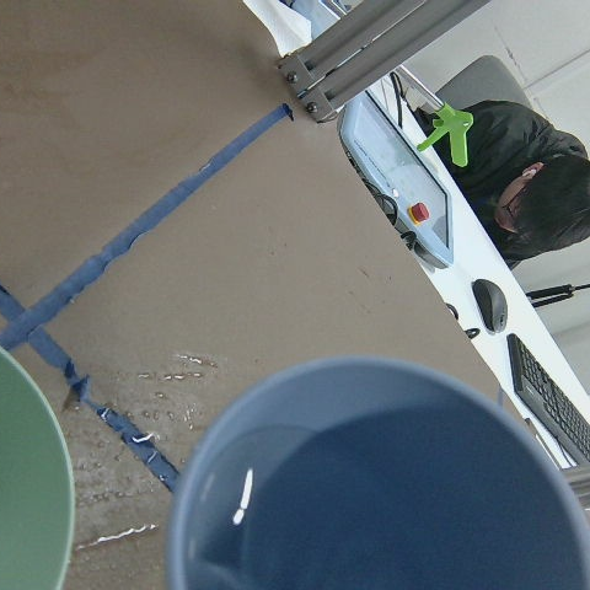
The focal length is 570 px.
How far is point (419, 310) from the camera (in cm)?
57.1
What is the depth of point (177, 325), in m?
0.310
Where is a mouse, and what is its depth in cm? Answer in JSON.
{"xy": [488, 295], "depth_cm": 103.9}
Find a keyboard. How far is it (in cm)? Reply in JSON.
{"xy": [540, 393], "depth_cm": 106.3}
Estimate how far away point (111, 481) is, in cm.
24.6
